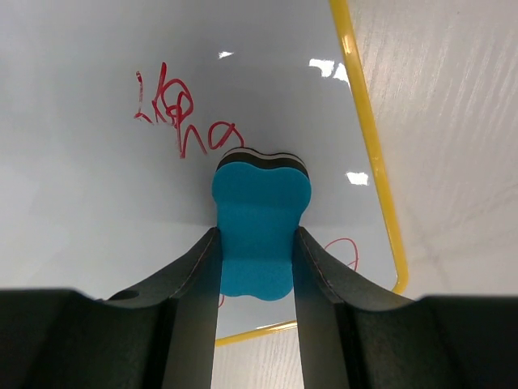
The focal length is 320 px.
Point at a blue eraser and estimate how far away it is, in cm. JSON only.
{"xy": [261, 219], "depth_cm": 14.3}
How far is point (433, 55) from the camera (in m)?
0.13
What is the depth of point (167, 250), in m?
0.17
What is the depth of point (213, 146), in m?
0.15
